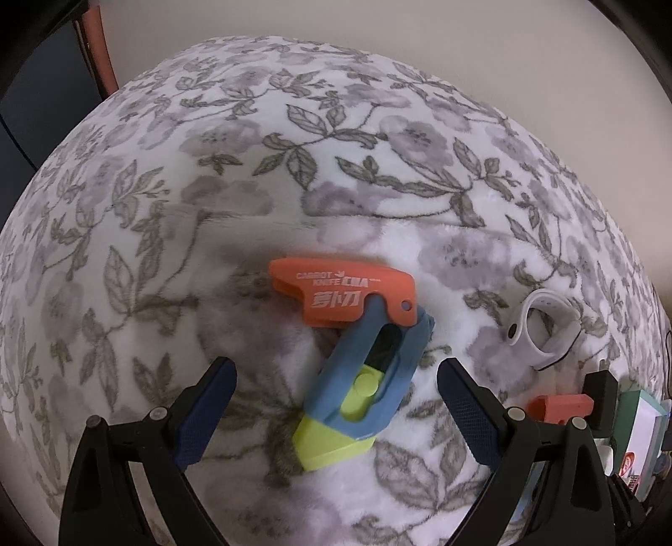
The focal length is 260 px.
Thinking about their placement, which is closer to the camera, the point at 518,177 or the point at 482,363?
the point at 482,363

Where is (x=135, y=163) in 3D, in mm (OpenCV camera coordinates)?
(-180, -113, 159)

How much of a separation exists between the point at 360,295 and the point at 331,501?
10.7 cm

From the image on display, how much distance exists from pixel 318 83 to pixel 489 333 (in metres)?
0.280

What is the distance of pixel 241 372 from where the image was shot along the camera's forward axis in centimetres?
11.7

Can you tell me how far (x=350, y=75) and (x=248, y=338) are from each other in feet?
0.969

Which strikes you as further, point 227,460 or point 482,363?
point 482,363

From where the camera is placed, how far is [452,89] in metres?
0.240

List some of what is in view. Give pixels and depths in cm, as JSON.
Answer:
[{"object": "toy carrot knife", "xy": [357, 357], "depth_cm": 11.0}, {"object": "floral blanket", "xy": [294, 147], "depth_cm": 17.1}]

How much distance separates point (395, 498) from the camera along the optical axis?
0.100 meters

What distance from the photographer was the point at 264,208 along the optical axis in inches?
5.90

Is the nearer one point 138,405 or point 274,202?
point 138,405

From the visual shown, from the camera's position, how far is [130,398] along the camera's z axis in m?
0.103

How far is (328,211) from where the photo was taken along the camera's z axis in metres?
0.153

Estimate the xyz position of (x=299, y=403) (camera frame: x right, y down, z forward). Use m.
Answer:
(-0.017, 0.056, 0.115)

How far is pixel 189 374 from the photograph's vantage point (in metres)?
0.114

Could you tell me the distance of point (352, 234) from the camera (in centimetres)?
13.8

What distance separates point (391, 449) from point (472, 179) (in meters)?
0.203
